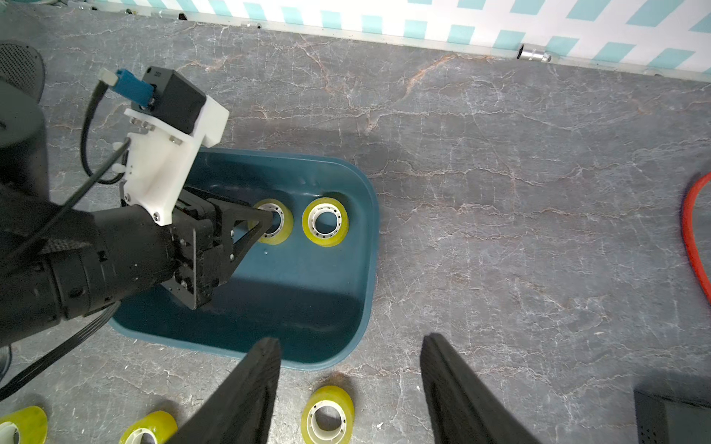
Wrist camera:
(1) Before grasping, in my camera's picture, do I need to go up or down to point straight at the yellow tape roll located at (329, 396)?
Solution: Should be down.
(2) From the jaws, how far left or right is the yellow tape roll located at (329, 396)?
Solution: Best guess: 2 cm to the left.
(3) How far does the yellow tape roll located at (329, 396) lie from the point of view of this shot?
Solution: Roughly 23 cm from the viewpoint.
